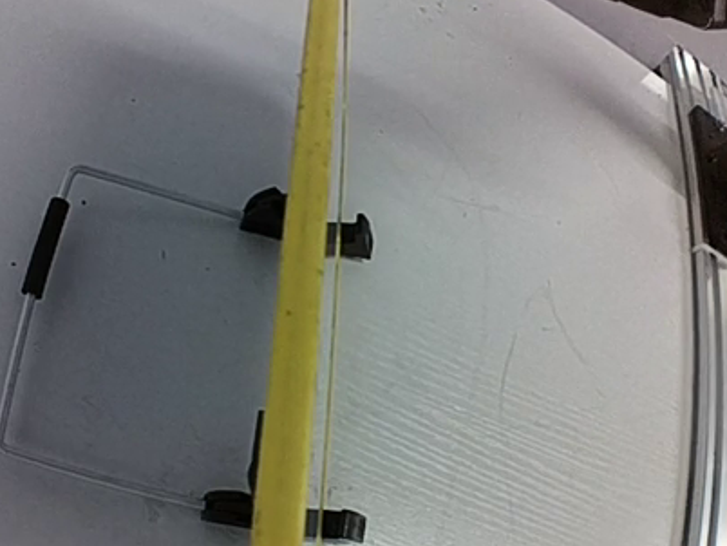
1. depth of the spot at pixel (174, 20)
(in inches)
The depth is 15.8 inches.
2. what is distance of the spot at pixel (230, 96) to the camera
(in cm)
It's roughly 38.3 centimeters from the lens.
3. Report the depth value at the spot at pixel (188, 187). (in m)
It's 0.339 meters away.
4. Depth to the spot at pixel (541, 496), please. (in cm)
About 32.8 centimeters from the camera.
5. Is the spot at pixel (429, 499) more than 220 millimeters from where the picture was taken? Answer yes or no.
Yes.
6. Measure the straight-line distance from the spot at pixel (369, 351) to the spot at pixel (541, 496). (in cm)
That's roughly 13.1 centimeters.
